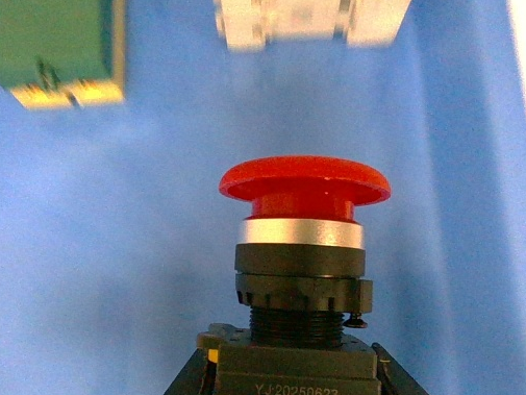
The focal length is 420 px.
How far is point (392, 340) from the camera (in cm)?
15.4
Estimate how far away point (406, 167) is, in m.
0.169
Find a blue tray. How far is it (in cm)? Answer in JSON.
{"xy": [70, 257], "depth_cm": 17.0}
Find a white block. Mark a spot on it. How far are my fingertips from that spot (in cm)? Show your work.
Where the fingertips would meet: pixel (282, 341), depth ≈ 10.2 cm
White block: pixel (309, 19), depth ≈ 17.5 cm
Forward = object depth − fingertip depth = 17.5 − 10.2 = 7.3 cm
Right of the fingertips ≈ 1.8 cm
Down from the fingertips ≈ -12.1 cm
Total distance = √(forward² + right² + down²) = √(7.3² + 1.8² + (-12.1)²) = 14.2 cm
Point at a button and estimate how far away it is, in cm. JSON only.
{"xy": [304, 238], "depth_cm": 8.1}
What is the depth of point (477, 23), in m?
0.147
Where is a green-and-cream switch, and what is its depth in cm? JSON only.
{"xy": [54, 49], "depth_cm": 15.6}
